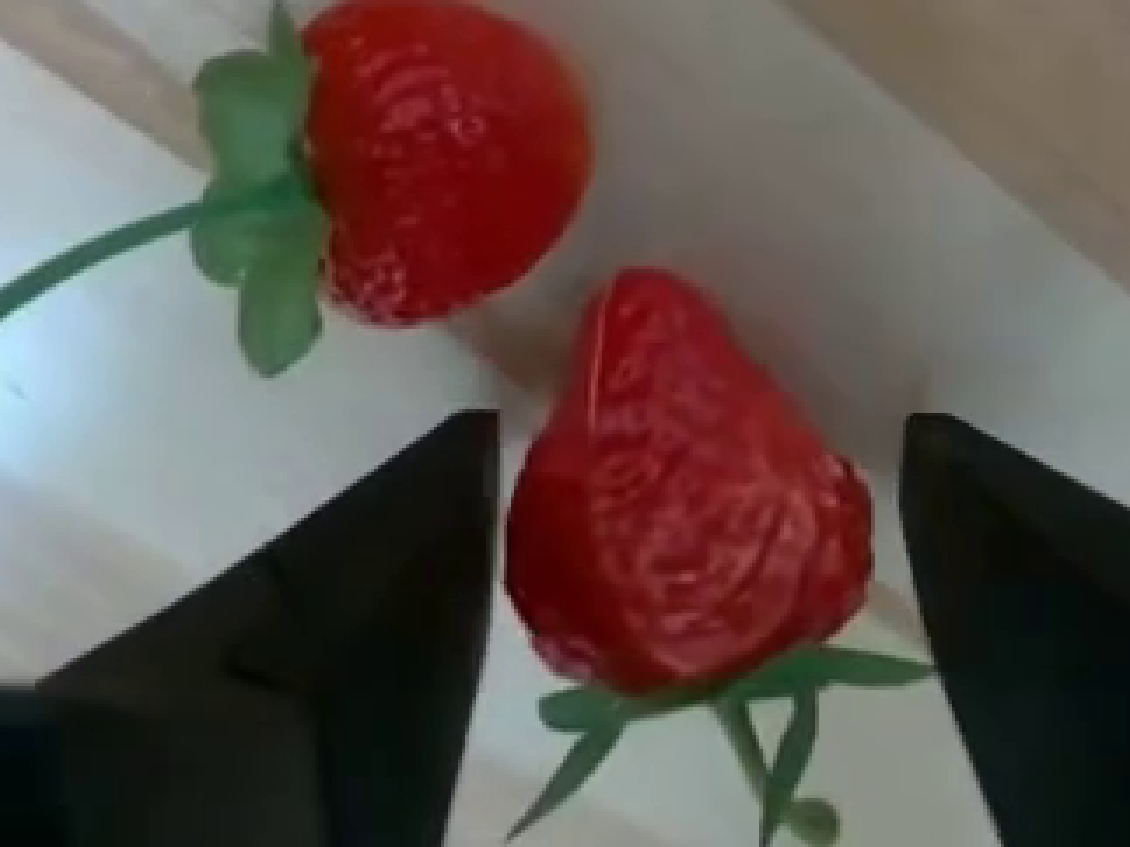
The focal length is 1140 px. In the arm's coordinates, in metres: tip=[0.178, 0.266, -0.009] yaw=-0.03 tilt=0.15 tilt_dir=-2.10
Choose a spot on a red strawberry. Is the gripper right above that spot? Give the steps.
Red strawberry: pixel (680, 488)
Going straight down, the gripper lands at: (706, 459)
Offset right in the image ≈ -0.003 m
Offset up in the image ≈ 0.010 m (as if seen from straight overhead; perspective puts the point's pixel below the landing spot)
Image right, in the arm's axes = (cos(yaw), sin(yaw)) = (cos(-0.03), sin(-0.03)) = (1.000, -0.030)
Image up, in the arm's axes = (-sin(yaw), cos(yaw)) = (0.030, 1.000)
Move = offset right × image right + offset up × image up = -0.003 × (1.000, -0.030) + 0.010 × (0.030, 1.000) = (-0.003, 0.010) m
Target = tip + move = (0.178, 0.266) + (-0.003, 0.010) = (0.175, 0.276) m
Distance to move = √((-0.003)² + 0.010²) = 0.010 m
Lined up (within 0.02 m)? 0.010 < 0.02, so yes
